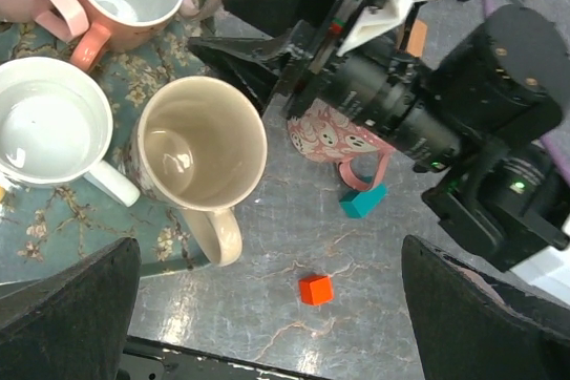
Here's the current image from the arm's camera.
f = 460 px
Prompt: If the gripper visits the teal block near (358,203) and then comes home, is the homeward part of the trip rightward as seen from the wrist camera?
Response: No.

Prompt: Seen from the camera, in which direction would pushing the teal block near (358,203) sideways first bring it nearer to the cream mug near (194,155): right or left?
Response: Left.

Prompt: Suppose a robot must pull the cream mug, not push it, so it ends up further off-centre in the image. Which side of the cream mug should the gripper hold, right or left?
Response: Left.

